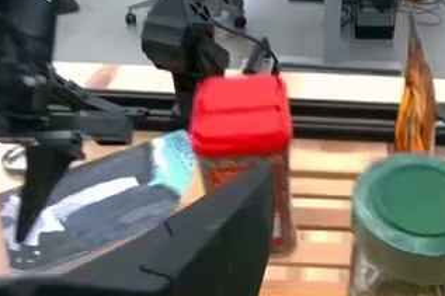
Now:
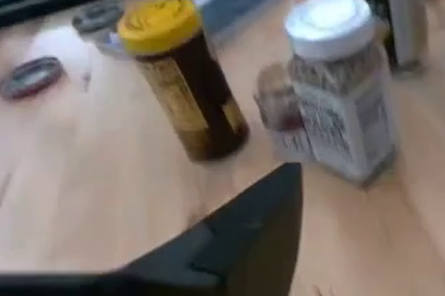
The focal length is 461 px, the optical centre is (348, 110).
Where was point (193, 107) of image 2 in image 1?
out of view
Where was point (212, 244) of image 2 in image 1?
on the gripper
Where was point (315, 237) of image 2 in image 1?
out of view
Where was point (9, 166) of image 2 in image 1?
out of view
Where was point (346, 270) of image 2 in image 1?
out of view
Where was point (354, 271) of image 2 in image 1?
out of view
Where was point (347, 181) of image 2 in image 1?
out of view
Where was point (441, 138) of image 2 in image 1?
out of view
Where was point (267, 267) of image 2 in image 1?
on the gripper
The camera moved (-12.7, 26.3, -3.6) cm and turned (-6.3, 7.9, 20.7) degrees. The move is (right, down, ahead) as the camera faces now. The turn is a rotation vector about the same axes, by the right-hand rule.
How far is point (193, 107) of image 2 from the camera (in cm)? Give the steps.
Same point in image 1: out of view, so can't triangulate
Depth ≈ 29.3 cm
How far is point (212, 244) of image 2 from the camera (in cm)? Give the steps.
Same point in image 1: it moves with the camera, so can't triangulate
Depth ≈ 6.6 cm
